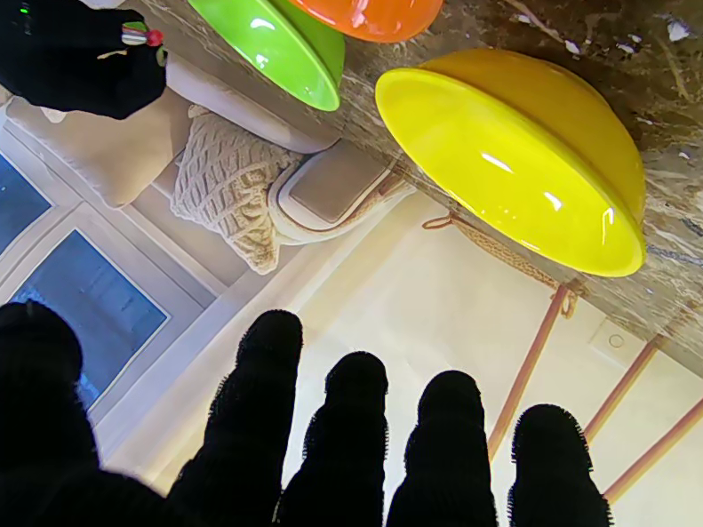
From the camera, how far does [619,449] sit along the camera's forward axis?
0.500 metres

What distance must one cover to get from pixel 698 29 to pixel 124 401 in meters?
0.587

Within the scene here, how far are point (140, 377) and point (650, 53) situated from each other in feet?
1.831

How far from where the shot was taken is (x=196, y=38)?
0.648 metres

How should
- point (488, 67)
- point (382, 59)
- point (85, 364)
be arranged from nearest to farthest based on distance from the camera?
point (488, 67) < point (382, 59) < point (85, 364)

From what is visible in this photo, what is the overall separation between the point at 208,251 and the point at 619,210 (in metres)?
0.509

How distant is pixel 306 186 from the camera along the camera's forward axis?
2.036 feet

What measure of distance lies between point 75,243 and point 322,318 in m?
0.372

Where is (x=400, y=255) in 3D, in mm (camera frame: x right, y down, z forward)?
(55, -9, 580)

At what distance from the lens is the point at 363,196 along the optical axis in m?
0.608

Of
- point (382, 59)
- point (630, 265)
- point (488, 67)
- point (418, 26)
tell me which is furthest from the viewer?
point (382, 59)

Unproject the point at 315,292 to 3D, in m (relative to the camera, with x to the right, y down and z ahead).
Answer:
(-0.044, 0.034, 0.570)

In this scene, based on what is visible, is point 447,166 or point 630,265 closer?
point 630,265

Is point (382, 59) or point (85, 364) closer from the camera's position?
point (382, 59)

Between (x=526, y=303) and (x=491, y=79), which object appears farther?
(x=526, y=303)

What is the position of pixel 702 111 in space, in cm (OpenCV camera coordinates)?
(12.9, -5.6, 19.6)

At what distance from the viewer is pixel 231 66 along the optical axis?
2.104 ft

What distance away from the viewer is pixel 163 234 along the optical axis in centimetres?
62.8

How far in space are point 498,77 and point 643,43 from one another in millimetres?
49

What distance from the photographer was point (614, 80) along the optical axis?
212mm

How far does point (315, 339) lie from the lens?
547 millimetres

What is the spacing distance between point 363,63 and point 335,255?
25.9 cm

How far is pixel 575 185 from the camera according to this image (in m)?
0.262
